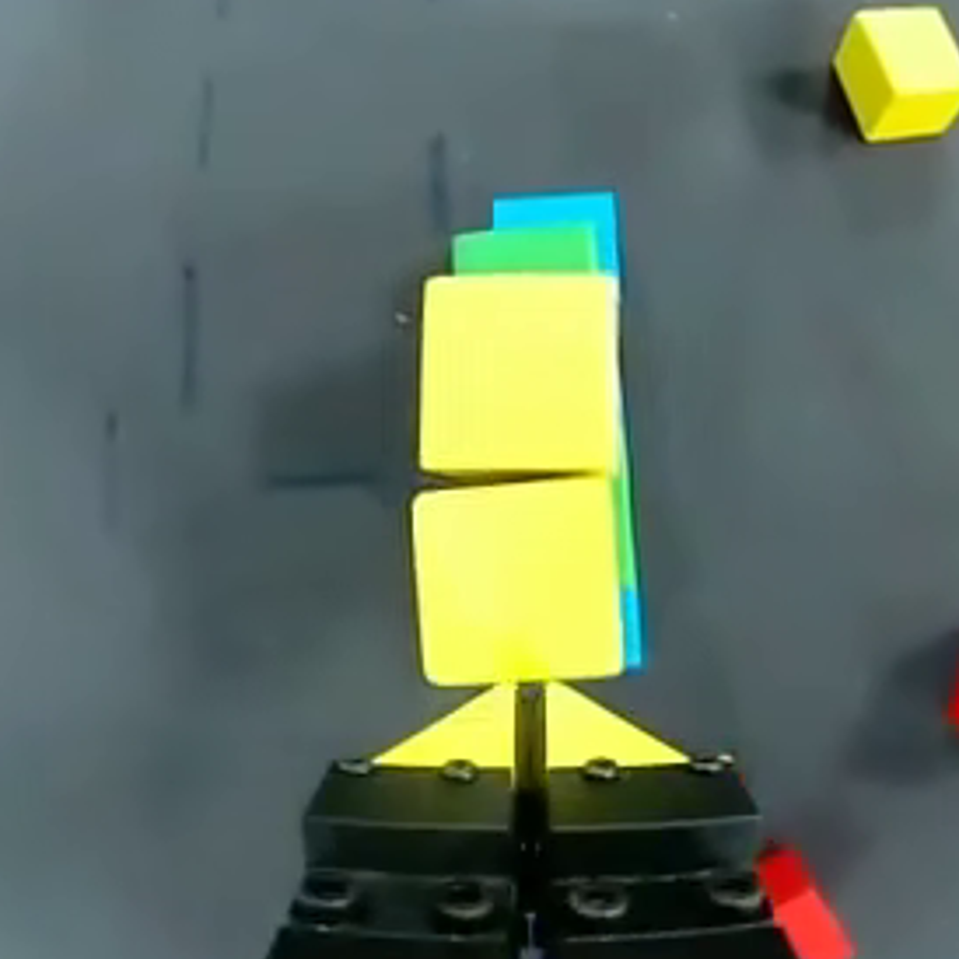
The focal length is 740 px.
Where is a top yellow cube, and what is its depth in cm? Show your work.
Position in the image: (519, 344)
Edges: (421, 374), (617, 374)
Apparent span = 617 - 421 = 196 px
True span ~ 3.0 cm
Depth = focal length * true span / apparent span = 740 * 3.0 / 196 = 11.3 cm
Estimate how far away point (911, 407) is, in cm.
19.0
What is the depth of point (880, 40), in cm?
17.4
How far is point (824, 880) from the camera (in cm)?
17.4
